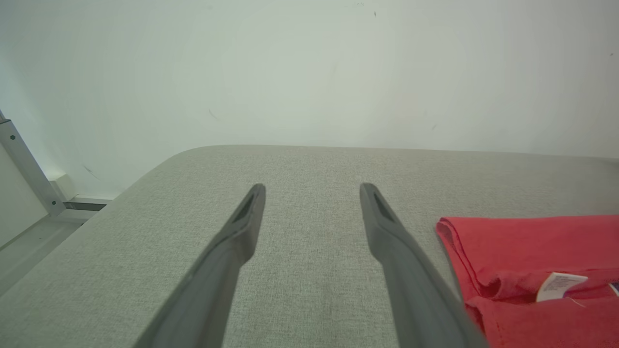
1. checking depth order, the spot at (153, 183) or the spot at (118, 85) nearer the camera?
the spot at (153, 183)
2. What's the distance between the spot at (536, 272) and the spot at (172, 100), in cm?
about 77.7 cm
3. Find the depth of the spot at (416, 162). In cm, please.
about 40.2 cm
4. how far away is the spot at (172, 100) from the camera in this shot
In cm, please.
about 63.1 cm
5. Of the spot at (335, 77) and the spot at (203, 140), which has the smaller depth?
the spot at (335, 77)
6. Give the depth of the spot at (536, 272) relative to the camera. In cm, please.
about 18.7 cm
